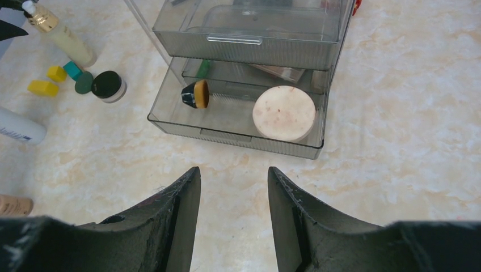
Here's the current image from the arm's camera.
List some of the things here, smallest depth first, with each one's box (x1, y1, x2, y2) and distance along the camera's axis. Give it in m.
clear plastic drawer organizer: [125, 0, 354, 159]; 0.311 m
white bottle: [22, 1, 97, 67]; 0.442 m
white bottle: [0, 107, 47, 144]; 0.449 m
round black-lidded jar: [92, 71, 127, 103]; 0.486 m
yellow block: [27, 80, 58, 97]; 0.520 m
dark green round object: [75, 71, 94, 95]; 0.528 m
yellow block: [47, 66, 67, 82]; 0.536 m
teal block: [63, 61, 83, 81]; 0.541 m

